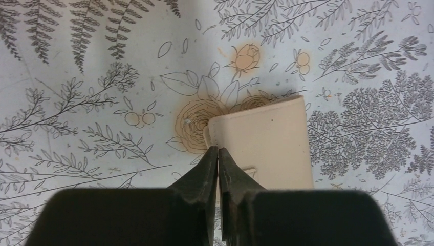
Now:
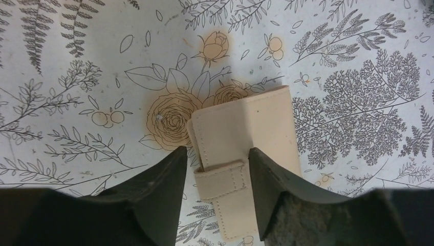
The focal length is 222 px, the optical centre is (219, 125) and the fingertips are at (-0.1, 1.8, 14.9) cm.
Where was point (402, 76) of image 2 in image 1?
[418, 97]
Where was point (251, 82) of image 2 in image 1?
[276, 93]
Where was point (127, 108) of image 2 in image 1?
[158, 111]
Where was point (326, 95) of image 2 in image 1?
[345, 110]
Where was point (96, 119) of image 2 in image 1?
[129, 119]
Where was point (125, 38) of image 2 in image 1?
[164, 44]
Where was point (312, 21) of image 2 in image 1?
[340, 40]
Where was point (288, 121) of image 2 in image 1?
[302, 131]
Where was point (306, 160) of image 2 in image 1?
[319, 170]
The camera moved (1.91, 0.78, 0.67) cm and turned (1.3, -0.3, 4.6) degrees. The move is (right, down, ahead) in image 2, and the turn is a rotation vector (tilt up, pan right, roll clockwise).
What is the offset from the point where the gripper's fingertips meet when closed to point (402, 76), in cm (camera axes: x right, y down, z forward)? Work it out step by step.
In image 1: (418, 97)
Lens distortion: small
With the camera's turn undone = (418, 97) rotated by (-1.3, 0.3, -4.6) degrees = (417, 86)
Shift in x = 417 − 402 = 15 px
Pixels from centre = 417 − 219 = 198 px
Depth = (focal length × move right − pixels from centre × move ahead) ÷ shift = (222 × 1.91 − 198 × 0.67) ÷ 15 = (424.02 − 132.66) ÷ 15 = 291.36 ÷ 15 = 19.4 cm
Right of the camera ≈ 16.3 cm
Down from the camera ≈ -4.3 cm
From the fingertips = (right, down, depth) − fingertips = (16.3, -4.3, 19.4) − (-0.1, 1.8, 14.9) = (16.4, -6.1, 4.5) cm
Would closing now pinch that exact spot? no
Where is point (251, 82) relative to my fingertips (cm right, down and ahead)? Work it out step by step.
In image 1: (276, 93)
Lens distortion: small
With the camera's turn undone = (276, 93) rotated by (-1.3, 0.3, -4.6) degrees = (275, 94)
Shift in x = 275 − 251 = 24 px
Pixels from centre = 275 − 219 = 56 px
Depth = (focal length × move right − pixels from centre × move ahead) ÷ shift = (222 × 1.91 − 56 × 0.67) ÷ 24 = (424.02 − 37.52) ÷ 24 = 386.5 ÷ 24 = 16.1 cm
Right of the camera = (x − centre x) × depth ÷ focal length = (251 − 219) × 16.1 ÷ 222 = 2.3 cm
Down from the camera = (y − centre y) × depth ÷ focal length = (82 − 125) × 16.1 ÷ 222 = -3.1 cm
From the fingertips = (right, down, depth) − fingertips = (2.3, -3.1, 16.1) − (-0.1, 1.8, 14.9) = (2.4, -4.9, 1.2) cm
Would closing now pinch that exact spot? no
